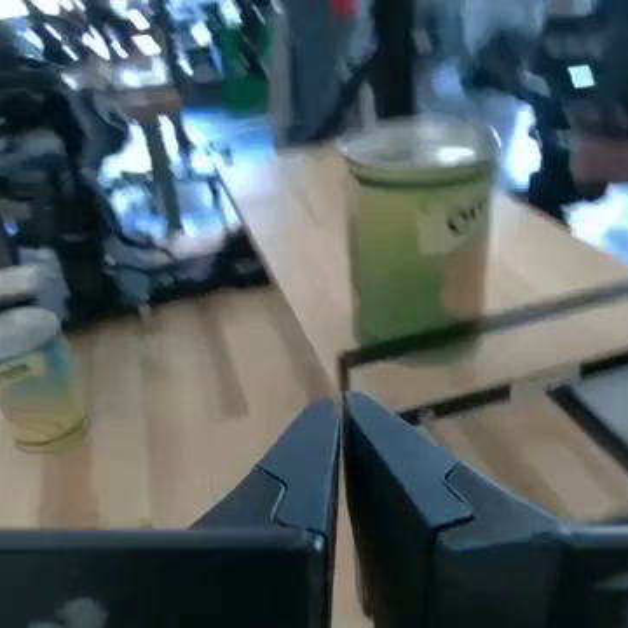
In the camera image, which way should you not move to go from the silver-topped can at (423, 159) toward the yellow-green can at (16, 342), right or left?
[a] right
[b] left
a
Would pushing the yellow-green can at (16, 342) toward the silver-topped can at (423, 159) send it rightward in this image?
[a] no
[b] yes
b
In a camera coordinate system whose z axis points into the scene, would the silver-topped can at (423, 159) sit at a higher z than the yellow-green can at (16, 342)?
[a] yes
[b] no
b
